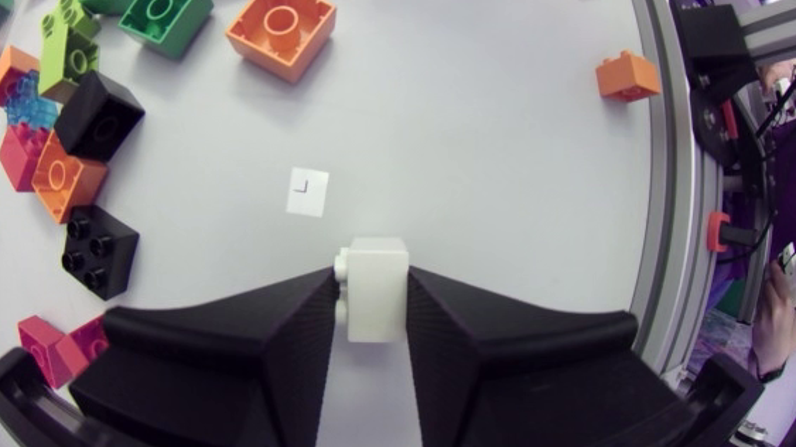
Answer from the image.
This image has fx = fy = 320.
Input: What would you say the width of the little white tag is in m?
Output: approx. 0.015 meters
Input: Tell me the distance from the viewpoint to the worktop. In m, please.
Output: approx. 0.141 meters
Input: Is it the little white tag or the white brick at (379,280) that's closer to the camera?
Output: the white brick
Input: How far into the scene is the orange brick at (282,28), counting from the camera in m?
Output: approx. 0.116 meters
